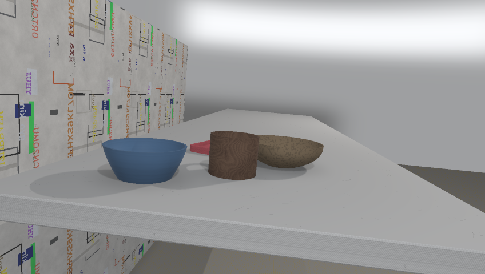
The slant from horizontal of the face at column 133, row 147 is 70 deg.
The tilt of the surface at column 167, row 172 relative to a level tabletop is 63 deg.
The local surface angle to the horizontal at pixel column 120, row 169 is 65 deg.
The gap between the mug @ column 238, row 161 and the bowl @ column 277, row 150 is 1.5 centimetres.
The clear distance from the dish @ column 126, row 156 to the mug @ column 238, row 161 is 3.7 centimetres.
